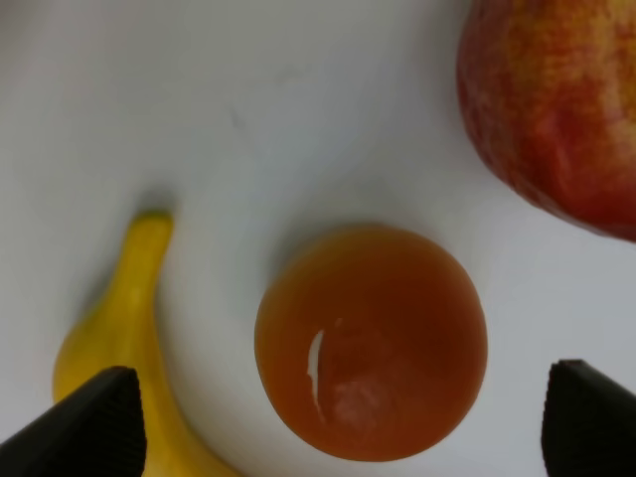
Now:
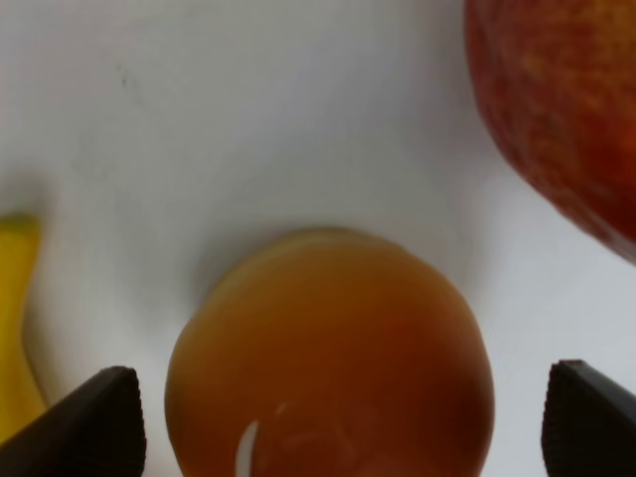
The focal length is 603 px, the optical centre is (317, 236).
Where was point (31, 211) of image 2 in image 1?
[167, 207]
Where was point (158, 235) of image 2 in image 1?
[250, 225]
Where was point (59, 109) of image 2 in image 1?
[192, 138]
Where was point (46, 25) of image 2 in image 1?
[190, 84]
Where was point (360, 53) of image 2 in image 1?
[390, 100]
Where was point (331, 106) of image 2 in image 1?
[370, 136]
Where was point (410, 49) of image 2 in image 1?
[423, 98]
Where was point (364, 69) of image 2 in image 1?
[392, 111]
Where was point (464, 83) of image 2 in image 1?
[461, 121]
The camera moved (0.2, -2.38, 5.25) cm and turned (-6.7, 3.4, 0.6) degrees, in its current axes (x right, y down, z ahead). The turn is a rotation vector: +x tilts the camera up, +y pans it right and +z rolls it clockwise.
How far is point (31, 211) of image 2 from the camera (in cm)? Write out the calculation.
Same point in image 1: (167, 207)
Lens distortion: small
Without the rotation = (167, 207) rotated by (6.7, -3.4, -0.6) degrees = (126, 136)
Disparity in x = 126 − 31 = 95 px
Pixels from centre = 126 − 317 = -191 px
Depth = (focal length × move right − pixels from centre × move ahead) / disparity = (603 × 0.2 − (-191) × 5.25) / 95 = (120.6 − (-1002.75)) / 95 = 1123.35 / 95 = 11.8 cm
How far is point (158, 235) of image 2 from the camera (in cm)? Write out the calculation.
Same point in image 1: (250, 225)
Lens distortion: small
Without the rotation = (250, 225) rotated by (6.7, -3.4, -0.6) degrees = (212, 154)
Disparity in y = 154 − 235 = -81 px
Pixels from centre = 154 − 236 = -82 px
Depth = (focal length × move down − pixels from centre × move ahead) / disparity = (603 × (-2.38) − (-82) × 5.25) / (-81) = (-1435.14 − (-430.5)) / (-81) = -1004.64 / (-81) = 12.4 cm
